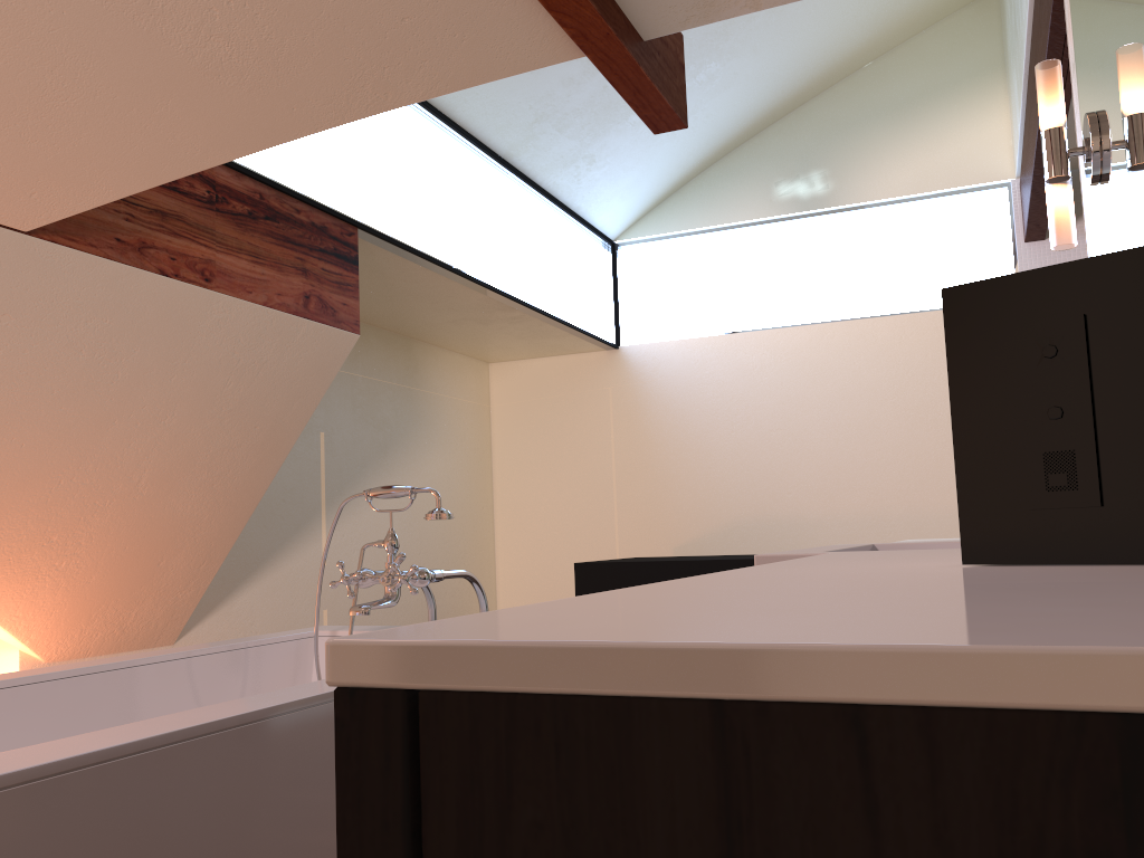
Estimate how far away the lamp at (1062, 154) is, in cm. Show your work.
Edges: (1058, 60), (1074, 247)
Real span ≈ 32.5 cm
Span in pixels = √((1074 - 1058)² + (247 - 60)²) = 188 px
Focal length ≈ 990 px
Distance from the camera = focal length × real span / span in pixels = 990 × 32.5 / 188 = 171.1 cm
